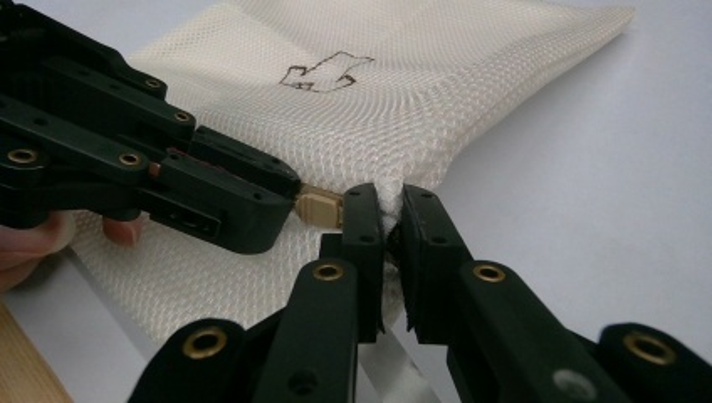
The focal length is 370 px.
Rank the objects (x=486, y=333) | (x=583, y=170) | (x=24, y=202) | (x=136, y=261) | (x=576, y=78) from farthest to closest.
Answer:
(x=576, y=78), (x=583, y=170), (x=136, y=261), (x=24, y=202), (x=486, y=333)

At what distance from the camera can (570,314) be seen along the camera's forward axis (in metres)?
0.146

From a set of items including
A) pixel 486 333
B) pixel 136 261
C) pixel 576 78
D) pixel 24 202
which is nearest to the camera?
pixel 486 333

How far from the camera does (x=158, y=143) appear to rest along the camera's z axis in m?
0.125

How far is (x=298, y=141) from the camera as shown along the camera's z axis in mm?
131

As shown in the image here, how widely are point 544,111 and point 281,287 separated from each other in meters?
0.192

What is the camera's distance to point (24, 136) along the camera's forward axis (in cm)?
9.7

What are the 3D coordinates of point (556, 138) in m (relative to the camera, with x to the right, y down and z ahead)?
(0.115, -0.036, 0.207)

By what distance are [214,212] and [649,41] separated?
32.4cm

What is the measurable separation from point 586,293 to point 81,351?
0.211m

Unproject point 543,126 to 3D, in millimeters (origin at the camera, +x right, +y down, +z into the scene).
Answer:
(111, -44, 214)

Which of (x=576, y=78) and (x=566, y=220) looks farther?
(x=576, y=78)

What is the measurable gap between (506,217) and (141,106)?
0.161 m

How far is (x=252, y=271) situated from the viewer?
0.130 metres

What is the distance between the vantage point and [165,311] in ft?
0.443

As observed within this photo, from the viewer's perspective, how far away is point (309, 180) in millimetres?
126

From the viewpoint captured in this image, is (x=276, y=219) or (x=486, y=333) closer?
(x=486, y=333)

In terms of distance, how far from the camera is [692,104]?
0.716ft

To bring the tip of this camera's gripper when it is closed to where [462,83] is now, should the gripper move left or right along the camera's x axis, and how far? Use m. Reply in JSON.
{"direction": "right", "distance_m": 0.040}

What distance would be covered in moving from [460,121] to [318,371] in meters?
0.120

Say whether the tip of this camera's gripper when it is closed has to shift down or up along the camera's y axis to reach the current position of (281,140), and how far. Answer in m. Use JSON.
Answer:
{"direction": "up", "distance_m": 0.029}

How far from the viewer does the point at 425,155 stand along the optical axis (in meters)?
0.120

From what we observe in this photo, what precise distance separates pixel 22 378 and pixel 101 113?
4.41 inches

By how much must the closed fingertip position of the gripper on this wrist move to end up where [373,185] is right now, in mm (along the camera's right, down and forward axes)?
(-3, -11, -5)

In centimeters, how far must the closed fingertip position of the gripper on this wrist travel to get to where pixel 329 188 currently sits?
2.2

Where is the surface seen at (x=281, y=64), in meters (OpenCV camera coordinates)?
(-0.054, -0.099, 0.264)

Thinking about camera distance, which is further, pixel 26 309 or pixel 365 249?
pixel 26 309
